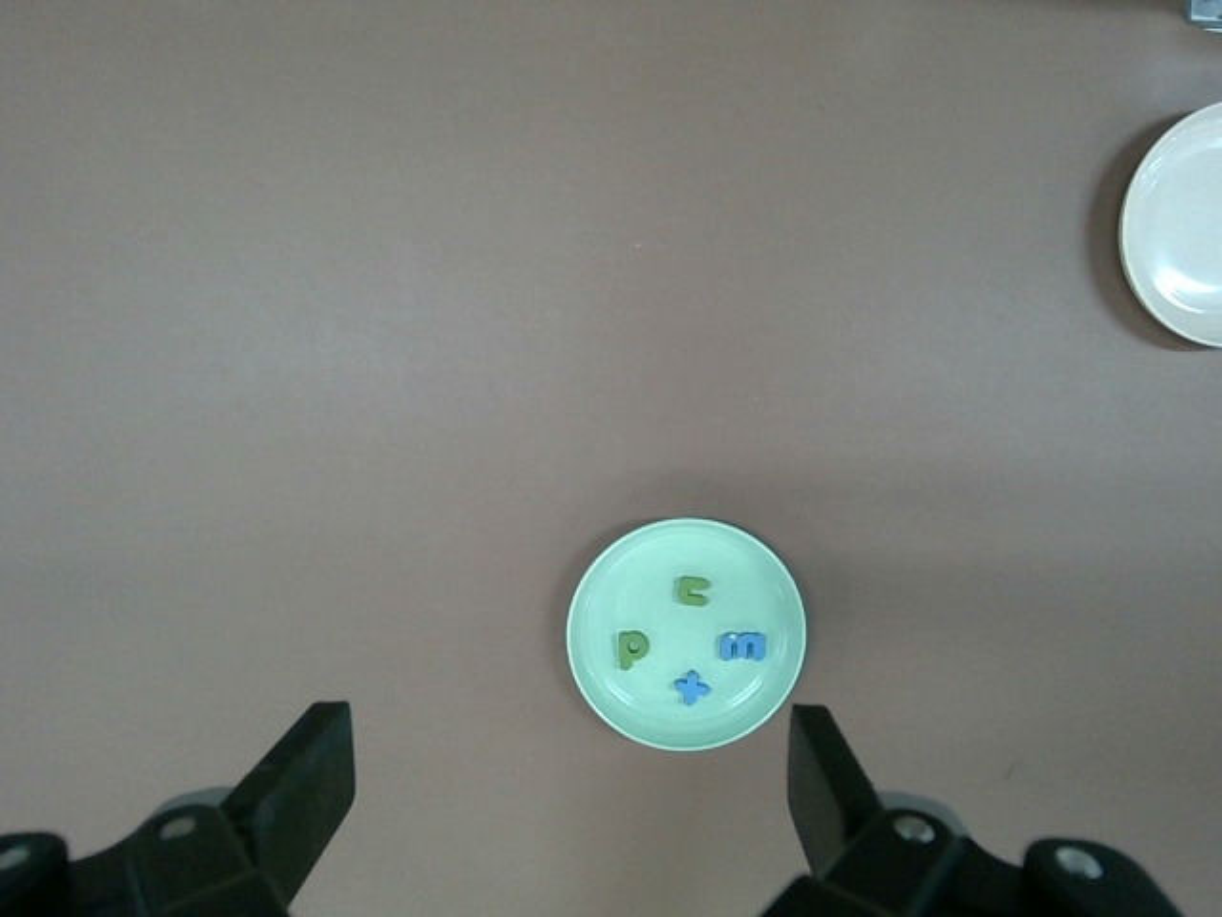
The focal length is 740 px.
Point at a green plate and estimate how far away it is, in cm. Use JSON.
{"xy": [684, 612], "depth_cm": 63.4}
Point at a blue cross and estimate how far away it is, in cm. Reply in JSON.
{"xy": [690, 686], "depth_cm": 63.4}
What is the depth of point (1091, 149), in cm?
61.6
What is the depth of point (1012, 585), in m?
0.648
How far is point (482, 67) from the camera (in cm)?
59.8
